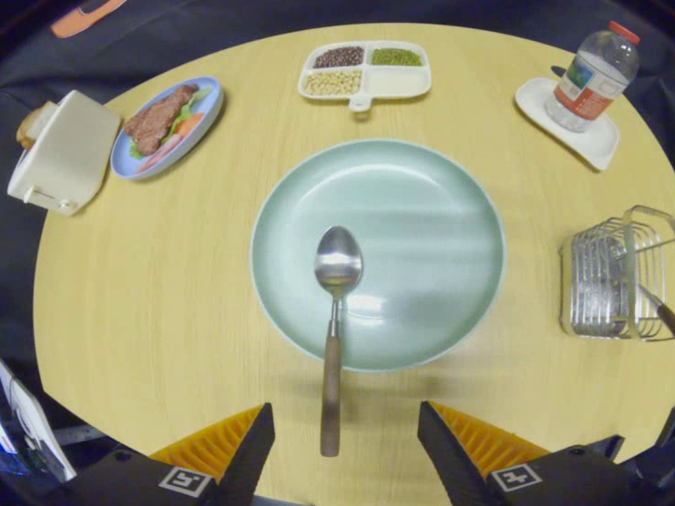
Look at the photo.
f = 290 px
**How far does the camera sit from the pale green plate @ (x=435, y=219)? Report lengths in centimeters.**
23.3 centimeters

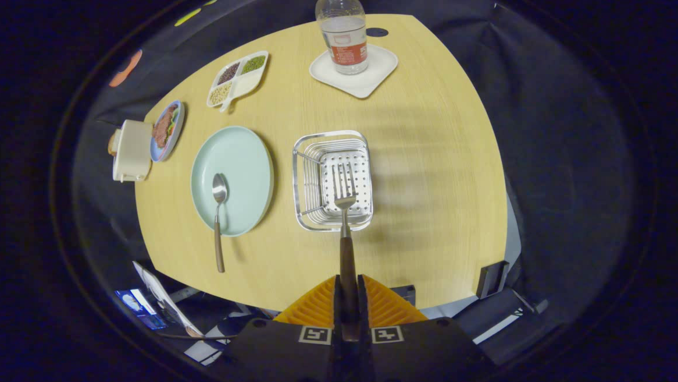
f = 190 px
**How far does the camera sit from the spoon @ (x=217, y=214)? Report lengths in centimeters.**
27.6 centimeters

